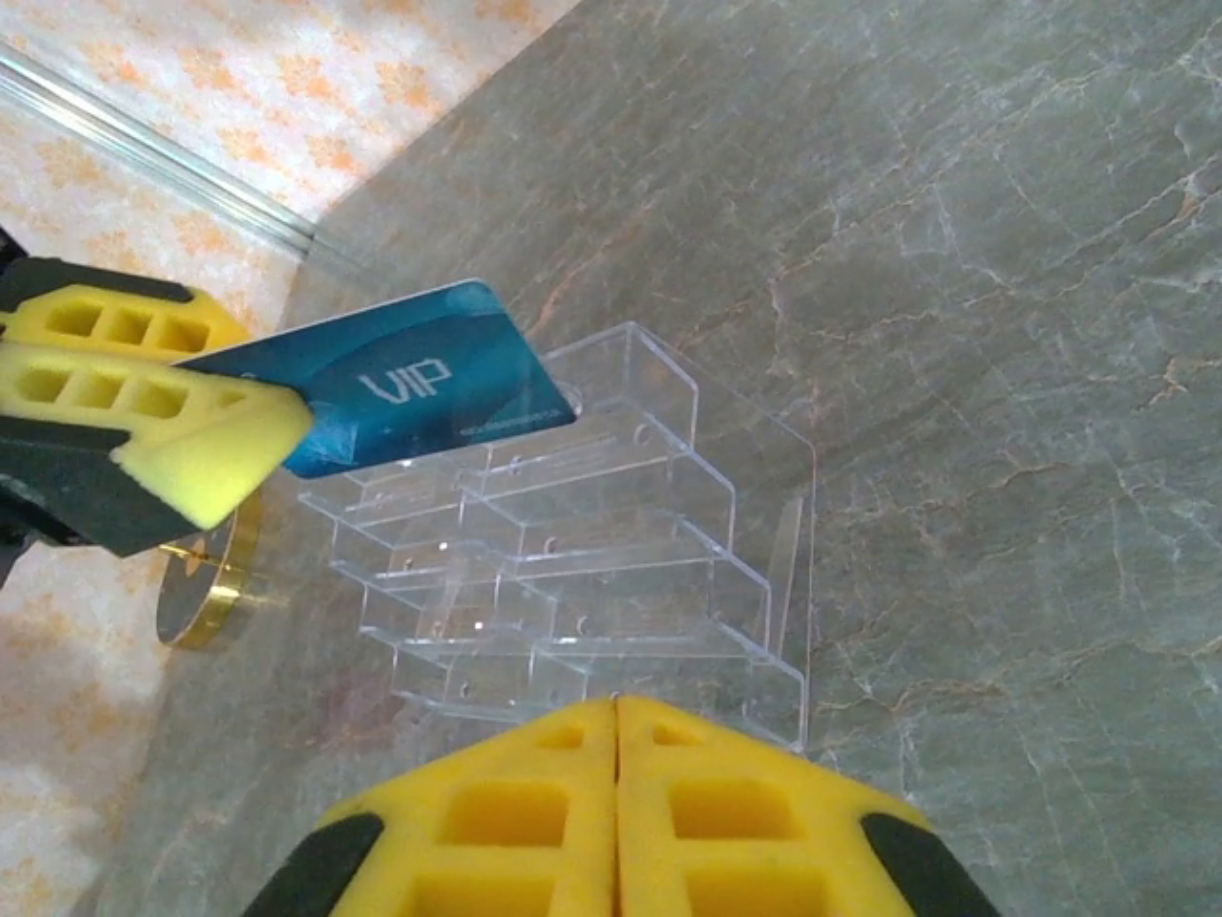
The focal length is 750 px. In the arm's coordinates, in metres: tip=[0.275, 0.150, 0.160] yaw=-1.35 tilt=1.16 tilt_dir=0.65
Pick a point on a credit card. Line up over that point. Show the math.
Credit card: at (430, 392)
Going straight down, the gripper lands at: (1028, 806)
Gap right in the picture ~ -0.066 m
Gap up in the picture ~ 0.086 m
Picture right, in the arm's axes = (cos(yaw), sin(yaw)) = (cos(-1.35), sin(-1.35)) = (0.219, -0.976)
Picture up, in the arm's axes = (-sin(yaw), cos(yaw)) = (0.976, 0.219)
Move = gap right * picture right + gap up * picture up = -0.066 * (0.219, -0.976) + 0.086 * (0.976, 0.219) = (0.069, 0.083) m
New position = tip + move = (0.275, 0.150) + (0.069, 0.083) = (0.344, 0.233) m
Distance to move = sqrt(0.069**2 + 0.083**2) = 0.108 m
Lined up before the move (within 0.02 m)? 0.108 >= 0.02, so no
